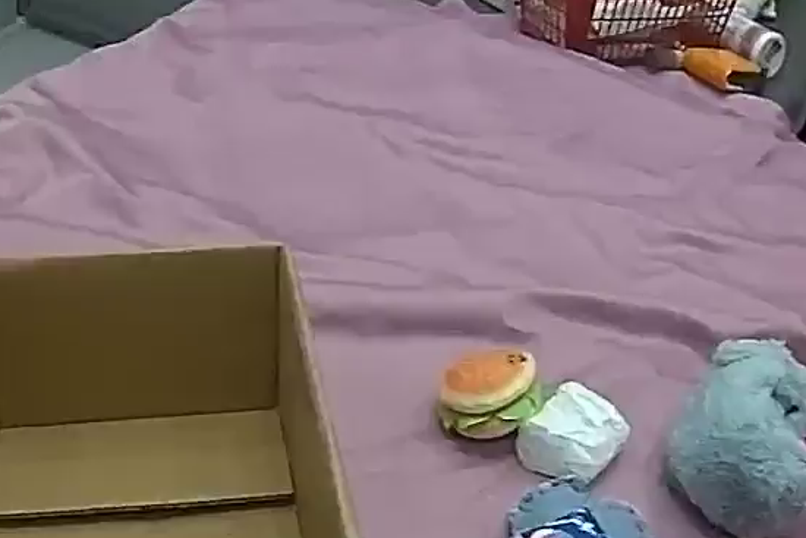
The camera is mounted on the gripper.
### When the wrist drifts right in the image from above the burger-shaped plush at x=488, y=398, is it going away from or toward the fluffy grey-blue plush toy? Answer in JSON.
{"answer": "toward"}

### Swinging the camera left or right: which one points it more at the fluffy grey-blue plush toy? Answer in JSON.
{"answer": "right"}

